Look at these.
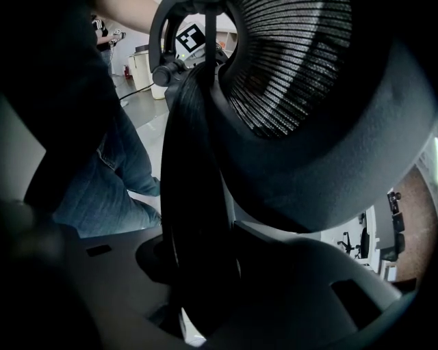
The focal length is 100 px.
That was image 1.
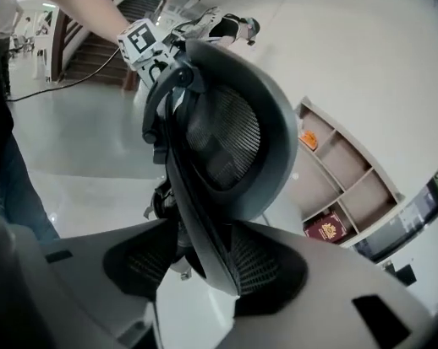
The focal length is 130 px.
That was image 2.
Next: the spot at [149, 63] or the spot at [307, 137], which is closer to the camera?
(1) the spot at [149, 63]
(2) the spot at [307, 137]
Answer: 1
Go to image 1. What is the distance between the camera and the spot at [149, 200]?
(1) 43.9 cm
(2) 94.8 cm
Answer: 2
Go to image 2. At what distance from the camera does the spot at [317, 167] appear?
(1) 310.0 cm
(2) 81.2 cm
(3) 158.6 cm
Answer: 2
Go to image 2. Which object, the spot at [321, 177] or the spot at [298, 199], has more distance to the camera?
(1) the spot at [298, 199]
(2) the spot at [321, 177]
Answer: 1
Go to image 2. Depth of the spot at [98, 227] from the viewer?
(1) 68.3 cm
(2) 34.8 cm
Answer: 1
